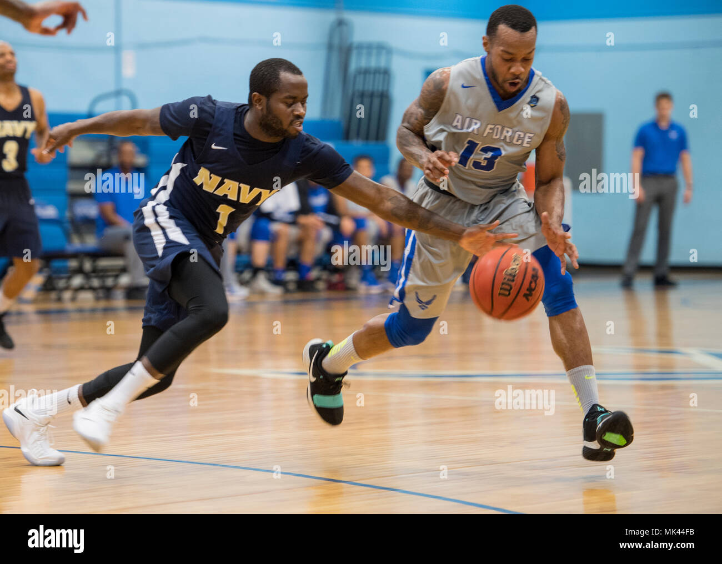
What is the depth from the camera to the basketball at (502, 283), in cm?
395.1
